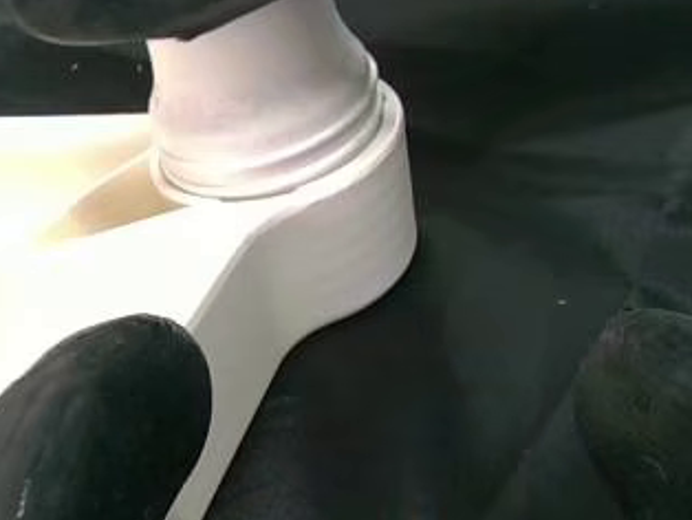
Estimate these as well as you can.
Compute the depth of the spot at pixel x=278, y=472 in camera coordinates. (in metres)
0.175 meters.
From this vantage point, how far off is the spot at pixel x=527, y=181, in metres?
0.234 meters.
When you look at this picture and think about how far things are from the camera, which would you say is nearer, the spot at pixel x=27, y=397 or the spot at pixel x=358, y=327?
The spot at pixel x=27, y=397.
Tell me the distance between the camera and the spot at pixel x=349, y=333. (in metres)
0.203 meters.
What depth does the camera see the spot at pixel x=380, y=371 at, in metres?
0.192 meters.
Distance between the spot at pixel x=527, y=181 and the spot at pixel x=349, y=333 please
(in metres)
0.066 meters.
